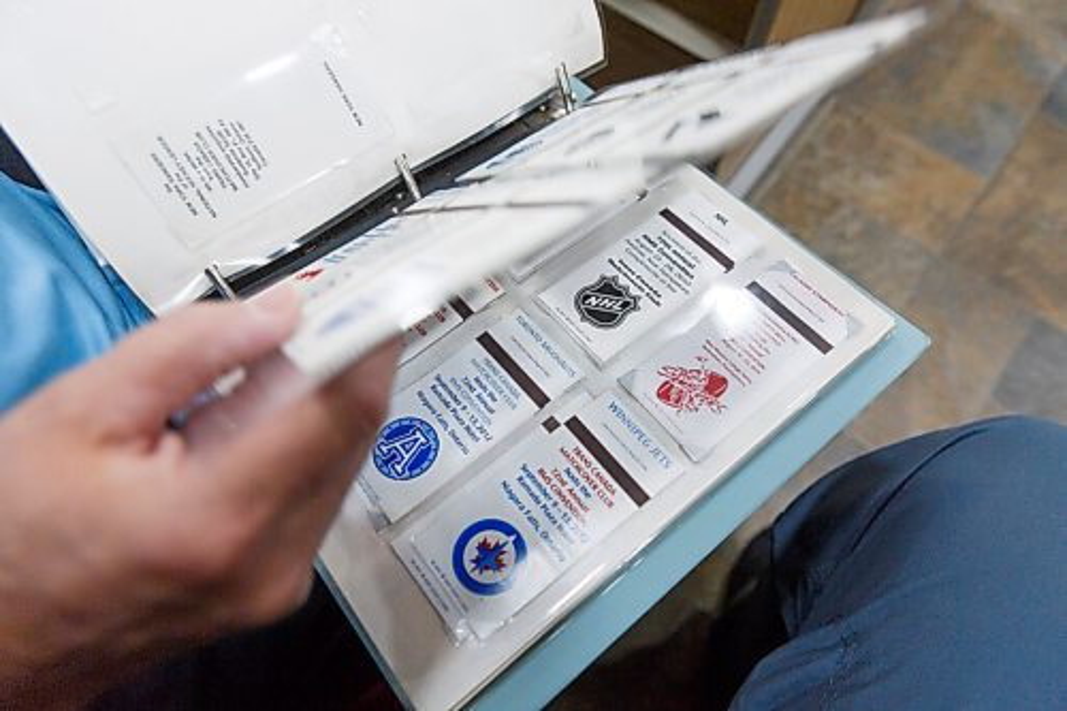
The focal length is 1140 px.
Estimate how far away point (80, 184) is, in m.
0.36
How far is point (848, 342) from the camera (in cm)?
43.0
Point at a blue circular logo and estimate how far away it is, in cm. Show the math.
Position in the image: (489, 556)
Edges: (470, 590), (508, 524)
Size in the image = √((508 - 470)² + (590 - 524)²) = 76 px
Physical size ≈ 2.6 cm
Distance = focal length × physical size / size in the image = 1140 × 2.6 / 76 = 39.0 cm
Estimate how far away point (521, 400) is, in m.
0.42
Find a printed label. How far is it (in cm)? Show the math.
Position in the image: (534, 513)
Edges: (427, 596), (647, 430)
Size in the image = √((647 - 427)² + (596 - 430)²) = 276 px
Physical size ≈ 9.5 cm
Distance = focal length × physical size / size in the image = 1140 × 9.5 / 276 = 39.2 cm
